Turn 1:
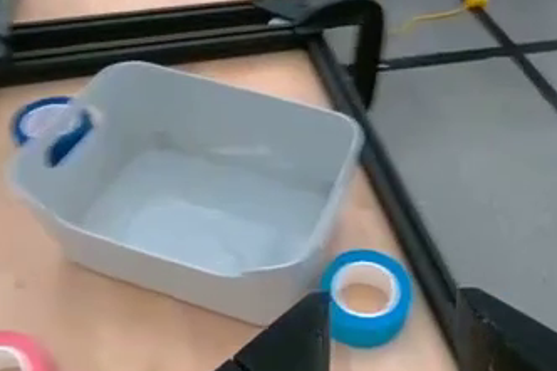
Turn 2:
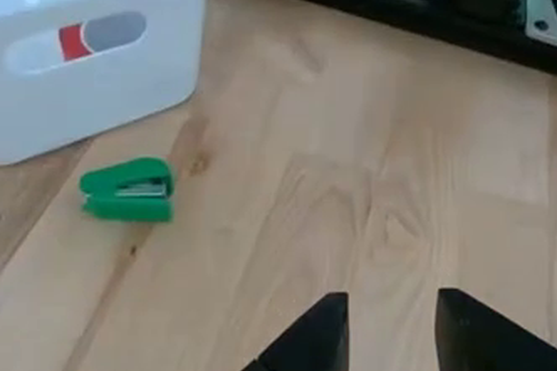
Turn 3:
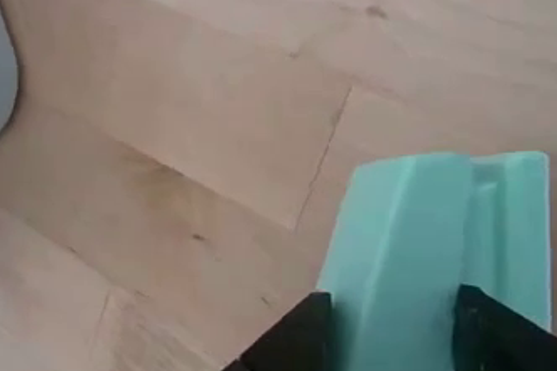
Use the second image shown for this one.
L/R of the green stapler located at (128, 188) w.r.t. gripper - left
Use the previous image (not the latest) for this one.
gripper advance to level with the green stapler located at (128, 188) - 131 millimetres
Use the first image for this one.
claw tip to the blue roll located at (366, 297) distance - 255 millimetres
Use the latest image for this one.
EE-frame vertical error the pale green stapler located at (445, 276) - up: 7 millimetres
